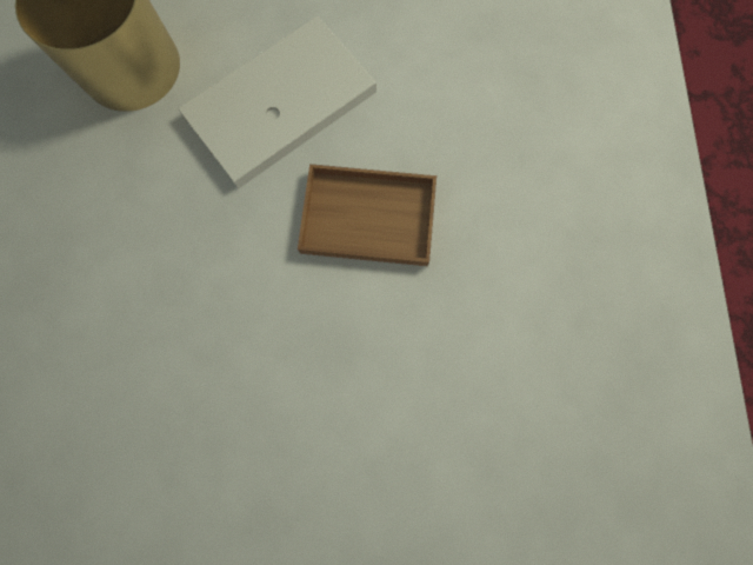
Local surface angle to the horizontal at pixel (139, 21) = 90°
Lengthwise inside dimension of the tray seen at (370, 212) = 8.8 cm
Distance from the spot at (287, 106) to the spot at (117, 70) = 11.6 cm
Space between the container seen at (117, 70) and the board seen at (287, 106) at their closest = 2.4 cm
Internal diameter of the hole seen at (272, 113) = 1.1 cm
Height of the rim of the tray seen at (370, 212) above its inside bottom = 1.0 cm
